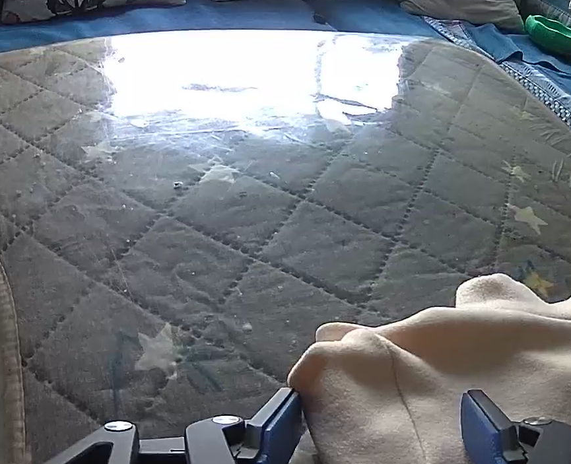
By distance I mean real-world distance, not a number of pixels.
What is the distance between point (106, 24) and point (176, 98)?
111.0 cm

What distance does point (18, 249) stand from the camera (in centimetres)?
21.4

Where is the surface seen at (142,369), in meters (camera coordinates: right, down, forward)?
(-0.057, 0.051, 0.179)

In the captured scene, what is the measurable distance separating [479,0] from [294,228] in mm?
1988

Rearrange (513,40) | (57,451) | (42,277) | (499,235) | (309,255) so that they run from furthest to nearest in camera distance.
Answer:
(513,40) > (499,235) > (309,255) > (42,277) > (57,451)

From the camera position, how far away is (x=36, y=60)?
1.180 feet

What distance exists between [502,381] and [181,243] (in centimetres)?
15.3

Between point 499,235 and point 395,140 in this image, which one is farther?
point 395,140

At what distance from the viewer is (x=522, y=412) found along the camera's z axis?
0.153 metres

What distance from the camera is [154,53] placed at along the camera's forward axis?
38.2 centimetres

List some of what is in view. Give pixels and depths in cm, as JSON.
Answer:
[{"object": "cream garment", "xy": [511, 378], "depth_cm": 16.3}]

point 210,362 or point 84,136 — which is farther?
point 84,136

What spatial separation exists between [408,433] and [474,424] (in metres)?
0.032

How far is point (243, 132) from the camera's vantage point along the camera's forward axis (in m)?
0.307

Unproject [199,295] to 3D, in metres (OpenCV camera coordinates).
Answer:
(-0.037, 0.026, 0.209)

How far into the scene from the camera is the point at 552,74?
58.54 inches

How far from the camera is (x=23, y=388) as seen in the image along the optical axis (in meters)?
0.164

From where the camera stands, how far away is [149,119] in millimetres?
306
